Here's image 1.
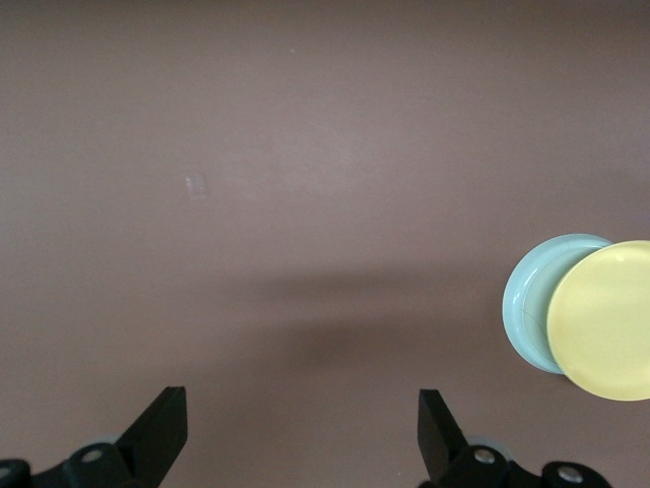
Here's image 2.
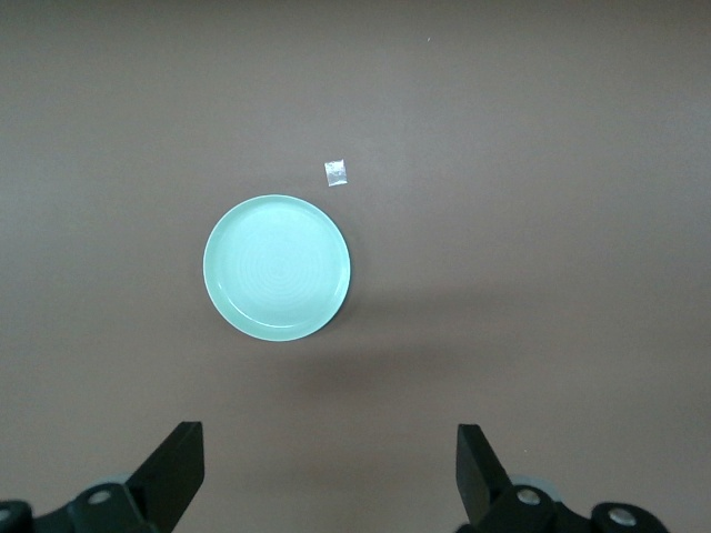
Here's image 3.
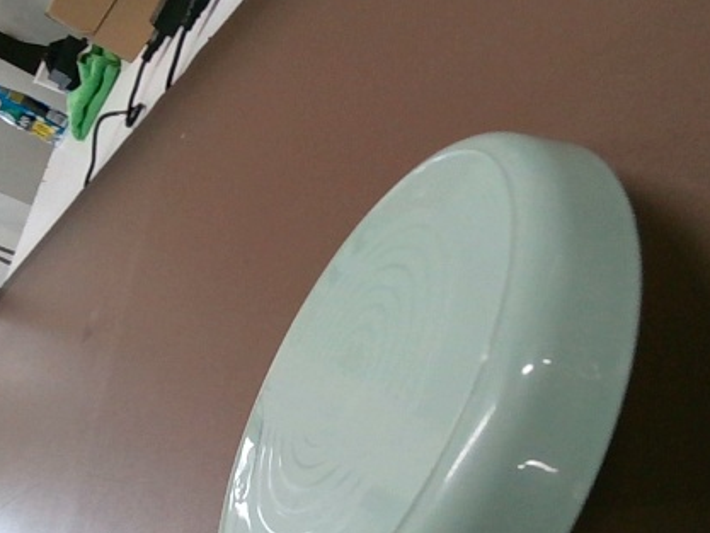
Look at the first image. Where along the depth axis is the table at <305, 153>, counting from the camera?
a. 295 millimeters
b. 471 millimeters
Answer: b.
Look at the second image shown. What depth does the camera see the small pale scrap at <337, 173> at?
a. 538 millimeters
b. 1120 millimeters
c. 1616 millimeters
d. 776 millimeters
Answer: a.
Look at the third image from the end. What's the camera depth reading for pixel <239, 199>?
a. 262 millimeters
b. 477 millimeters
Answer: b.
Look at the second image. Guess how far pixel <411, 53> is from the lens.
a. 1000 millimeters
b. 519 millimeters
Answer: b.
